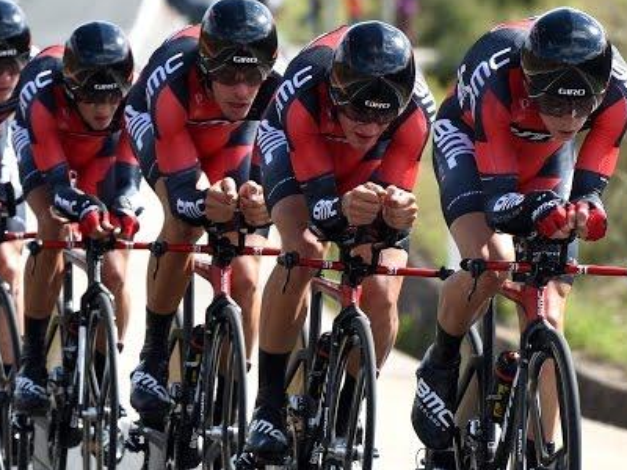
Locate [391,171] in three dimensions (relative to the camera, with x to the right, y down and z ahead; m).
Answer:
(0.29, -0.23, 16.49)

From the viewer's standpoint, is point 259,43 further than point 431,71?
No

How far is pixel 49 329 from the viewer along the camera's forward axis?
19551 millimetres

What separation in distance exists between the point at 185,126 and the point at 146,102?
35 centimetres

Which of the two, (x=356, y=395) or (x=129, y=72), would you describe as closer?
(x=356, y=395)

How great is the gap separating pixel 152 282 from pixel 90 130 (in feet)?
5.19

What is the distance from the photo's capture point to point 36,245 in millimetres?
18568

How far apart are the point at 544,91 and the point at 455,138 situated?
1.48 meters

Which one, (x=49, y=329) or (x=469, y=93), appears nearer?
(x=469, y=93)

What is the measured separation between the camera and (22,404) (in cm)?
1924

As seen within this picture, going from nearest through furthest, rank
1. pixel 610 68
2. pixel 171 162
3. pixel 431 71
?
pixel 610 68, pixel 171 162, pixel 431 71

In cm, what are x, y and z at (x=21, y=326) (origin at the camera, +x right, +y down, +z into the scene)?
(-134, 42, 2053)

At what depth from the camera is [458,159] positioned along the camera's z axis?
52.6 feet

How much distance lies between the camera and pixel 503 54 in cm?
1551

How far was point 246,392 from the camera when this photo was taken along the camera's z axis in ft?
54.4

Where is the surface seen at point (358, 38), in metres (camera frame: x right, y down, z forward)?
(0.16, -0.69, 15.65)

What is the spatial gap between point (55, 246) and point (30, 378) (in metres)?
0.79

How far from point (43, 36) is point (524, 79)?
6430cm

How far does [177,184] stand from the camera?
17.3 m

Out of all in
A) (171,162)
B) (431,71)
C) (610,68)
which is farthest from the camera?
(431,71)

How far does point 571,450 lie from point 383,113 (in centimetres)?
257

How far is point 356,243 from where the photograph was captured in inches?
611

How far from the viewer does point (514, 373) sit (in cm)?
1506
